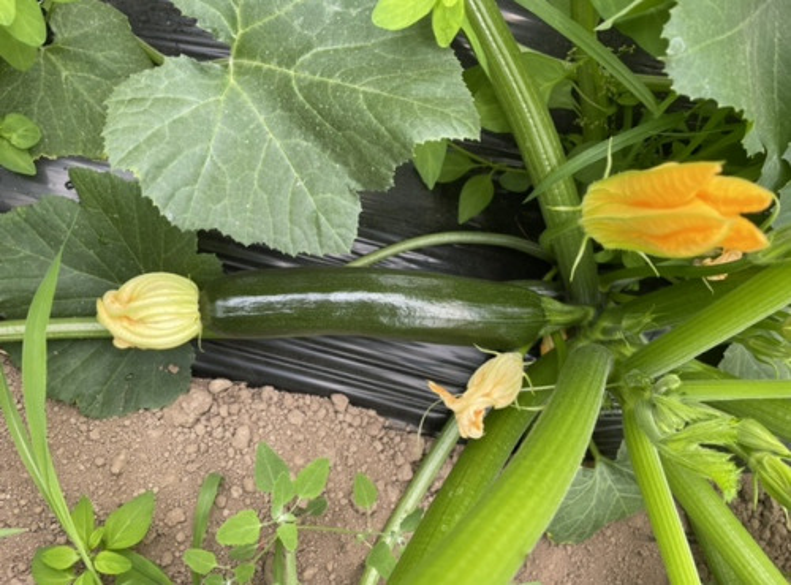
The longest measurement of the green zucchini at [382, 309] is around 0.229 meters.
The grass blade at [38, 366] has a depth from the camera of 0.737 meters.
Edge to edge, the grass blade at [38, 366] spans 0.012 meters.
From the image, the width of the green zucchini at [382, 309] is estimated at 0.039 meters.
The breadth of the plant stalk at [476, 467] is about 0.024 meters.
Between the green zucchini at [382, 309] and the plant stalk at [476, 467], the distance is 0.107 meters.
